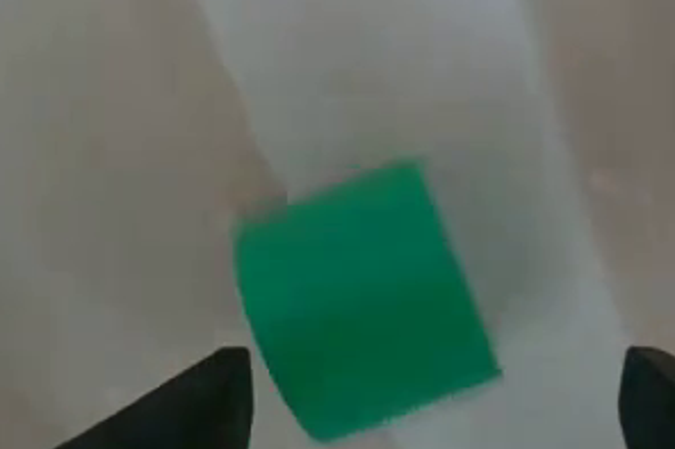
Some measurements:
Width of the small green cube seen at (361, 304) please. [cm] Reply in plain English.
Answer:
The small green cube seen at (361, 304) is approximately 2.9 centimeters in width.
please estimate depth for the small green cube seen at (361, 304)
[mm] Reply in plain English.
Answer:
Looking through the camera, the small green cube seen at (361, 304) is about 97 millimeters away.
